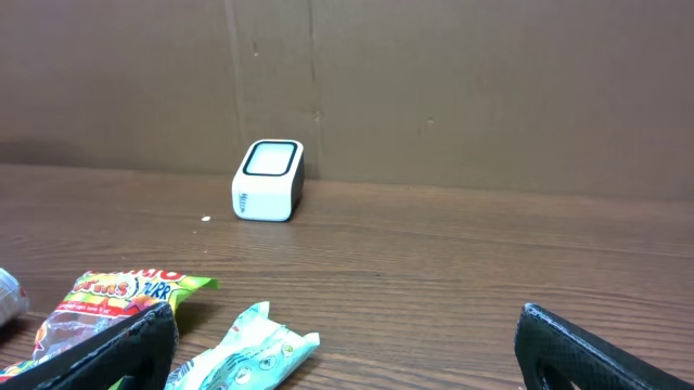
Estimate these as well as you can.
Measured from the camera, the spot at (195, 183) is 66 centimetres away.
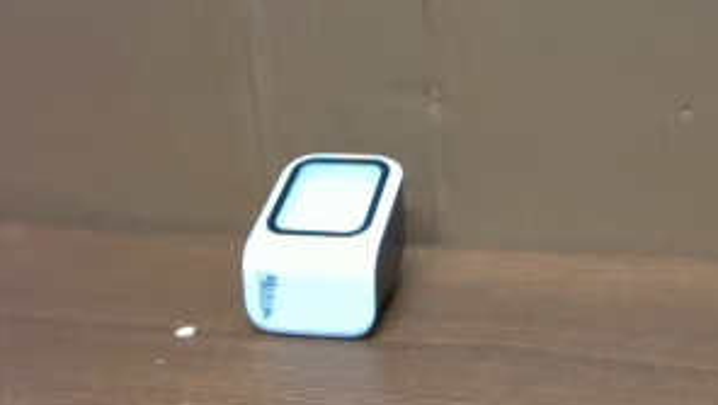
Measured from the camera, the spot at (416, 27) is 61 centimetres away.
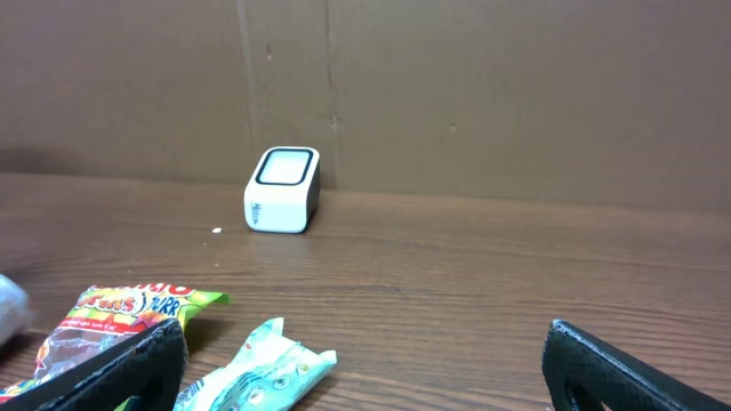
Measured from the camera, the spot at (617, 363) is 7 centimetres away.
